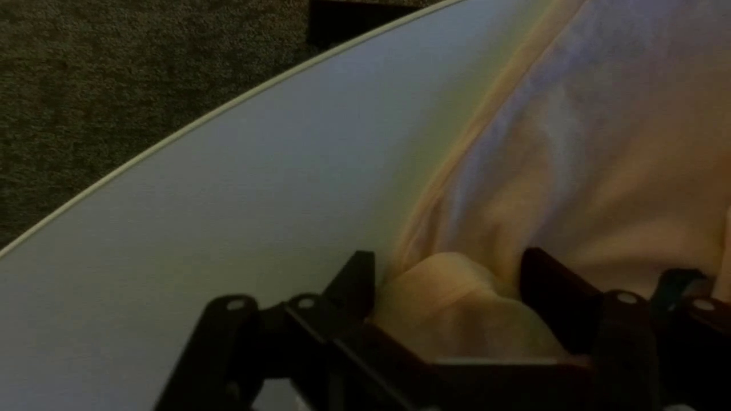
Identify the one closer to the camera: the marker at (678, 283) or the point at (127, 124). marker at (678, 283)
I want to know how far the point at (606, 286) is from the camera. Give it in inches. 6.5
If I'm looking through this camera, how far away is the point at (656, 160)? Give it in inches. 6.3
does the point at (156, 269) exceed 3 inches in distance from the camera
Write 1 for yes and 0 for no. 1
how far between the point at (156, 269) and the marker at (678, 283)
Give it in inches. 7.9
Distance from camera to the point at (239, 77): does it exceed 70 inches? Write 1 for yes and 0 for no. 0
